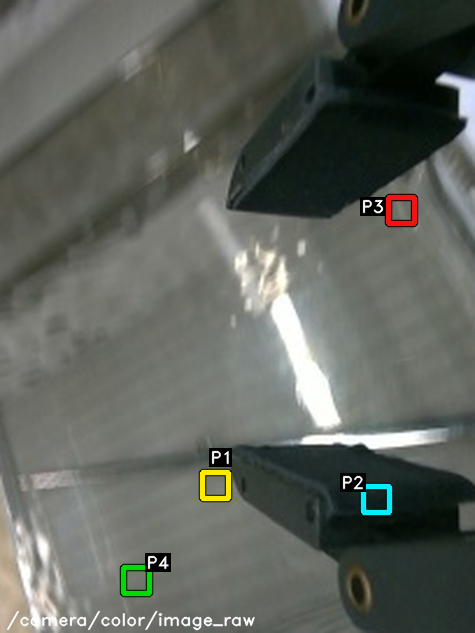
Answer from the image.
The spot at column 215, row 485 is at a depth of nine inches.
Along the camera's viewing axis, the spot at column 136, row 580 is nine inches out.
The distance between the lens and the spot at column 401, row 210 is eight inches.
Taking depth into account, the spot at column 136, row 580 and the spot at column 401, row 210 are eight inches apart.
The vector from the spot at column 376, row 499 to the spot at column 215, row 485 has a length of six inches.
